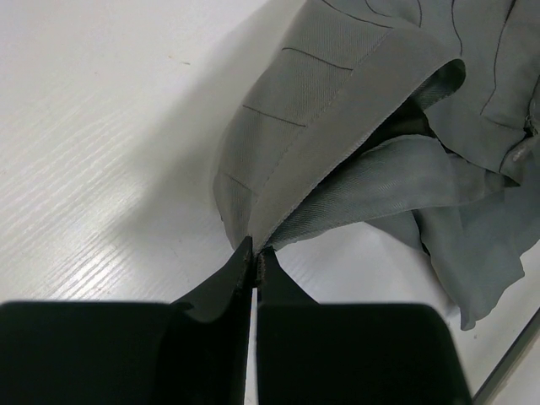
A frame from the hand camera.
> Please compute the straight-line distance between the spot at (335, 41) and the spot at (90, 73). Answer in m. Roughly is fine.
About 0.16 m.
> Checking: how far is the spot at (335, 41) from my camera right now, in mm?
It's about 208 mm away.
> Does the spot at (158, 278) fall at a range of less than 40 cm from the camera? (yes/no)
yes
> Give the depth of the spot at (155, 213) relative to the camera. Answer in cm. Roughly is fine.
24 cm or so.
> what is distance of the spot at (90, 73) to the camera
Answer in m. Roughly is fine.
It's roughly 0.22 m from the lens.
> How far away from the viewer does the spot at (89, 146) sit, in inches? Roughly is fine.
It's about 9 in away.
